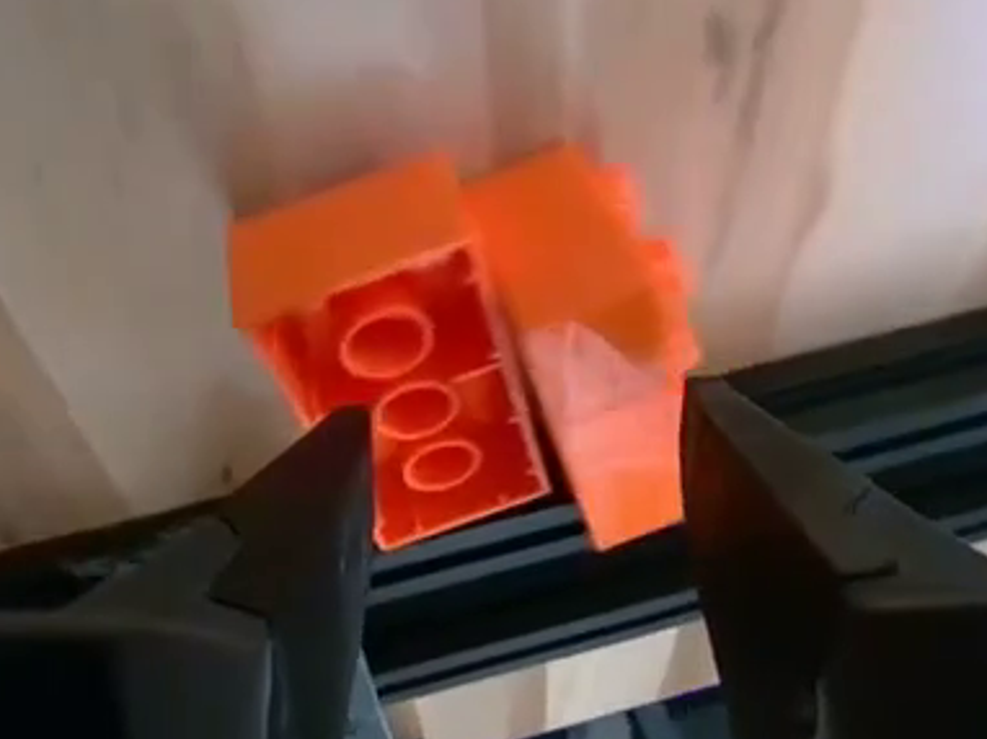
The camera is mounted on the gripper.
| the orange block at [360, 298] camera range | 10.7 centimeters |
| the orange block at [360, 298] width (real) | 3.0 centimeters |
